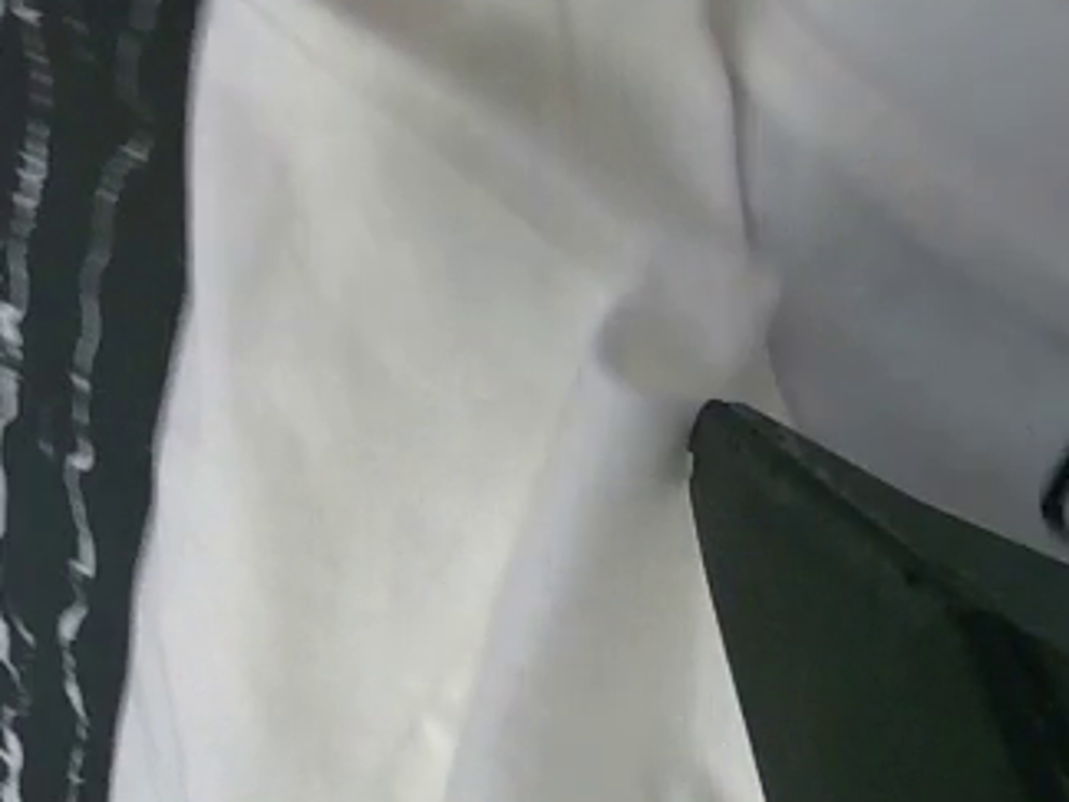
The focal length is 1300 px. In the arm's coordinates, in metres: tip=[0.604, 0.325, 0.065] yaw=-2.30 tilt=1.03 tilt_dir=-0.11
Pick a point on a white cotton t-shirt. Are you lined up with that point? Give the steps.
White cotton t-shirt: at (598, 133)
Spot straight below the gripper: (535, 376)
Offset right in the image ≈ 0.010 m
Offset up in the image ≈ 0.033 m
Image right, in the arm's axes = (cos(yaw), sin(yaw)) = (cos(-2.30), sin(-2.30)) = (-0.666, -0.746)
Image up, in the arm's axes = (-sin(yaw), cos(yaw)) = (0.746, -0.666)
Move = offset right × image right + offset up × image up = 0.010 × (-0.666, -0.746) + 0.033 × (0.746, -0.666) = (0.018, -0.029) m
New position = tip + move = (0.604, 0.325) + (0.018, -0.029) = (0.622, 0.296) m
Length of the move = √(0.018² + (-0.029)²) = 0.034 m
Lined up (within 0.02 m)? 0.034 ≥ 0.02, so no
